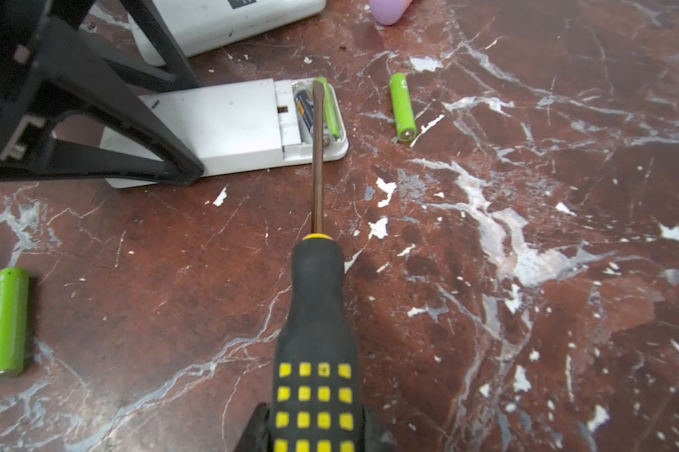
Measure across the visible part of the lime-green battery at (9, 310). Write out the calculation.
Actual span ≈ 4.3 cm
Opposite edges: (5, 374), (13, 267)
Span in pixels = √((13 − 5)² + (374 − 267)²) = 107 px
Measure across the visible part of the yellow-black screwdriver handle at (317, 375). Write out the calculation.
Actual span ≈ 2.0 cm
Opposite edges: (274, 378), (358, 374)
Span in pixels = √((358 − 274)² + (378 − 374)²) = 84 px
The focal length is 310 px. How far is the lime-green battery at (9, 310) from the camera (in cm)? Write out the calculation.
Distance = focal length × actual span / span in pixels = 310 × 4.3 / 107 = 12.5 cm
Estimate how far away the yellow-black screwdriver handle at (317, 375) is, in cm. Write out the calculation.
Distance = focal length × actual span / span in pixels = 310 × 2.0 / 84 = 7.4 cm
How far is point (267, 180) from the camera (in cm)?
17.0
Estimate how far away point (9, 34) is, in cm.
9.7
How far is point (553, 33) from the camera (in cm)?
22.2
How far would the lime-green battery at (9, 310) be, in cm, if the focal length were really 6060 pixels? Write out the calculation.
Distance = focal length × actual span / span in pixels = 6060 × 4.3 / 107 = 243.5 cm
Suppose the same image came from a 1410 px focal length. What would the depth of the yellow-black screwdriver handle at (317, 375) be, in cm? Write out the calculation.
Distance = focal length × actual span / span in pixels = 1410 × 2.0 / 84 = 33.6 cm
